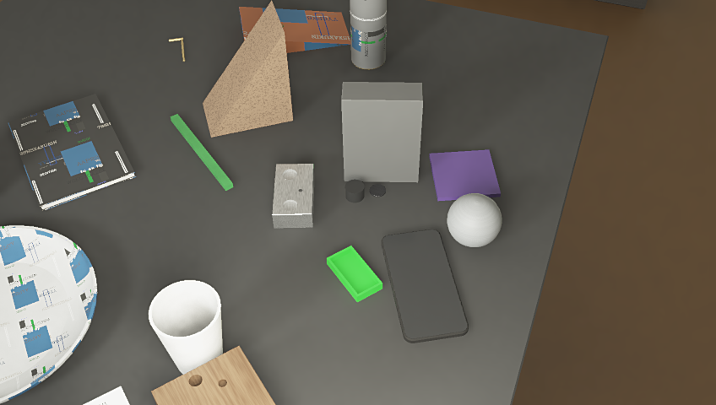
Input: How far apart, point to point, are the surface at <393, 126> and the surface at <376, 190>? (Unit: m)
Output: Approx. 0.100 m
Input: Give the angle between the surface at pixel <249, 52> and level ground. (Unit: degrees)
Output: Approx. 52 deg
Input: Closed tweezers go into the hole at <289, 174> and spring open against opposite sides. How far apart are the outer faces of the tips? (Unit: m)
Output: Approx. 0.019 m
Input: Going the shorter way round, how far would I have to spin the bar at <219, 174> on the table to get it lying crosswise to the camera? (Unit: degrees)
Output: Approx. 56 deg
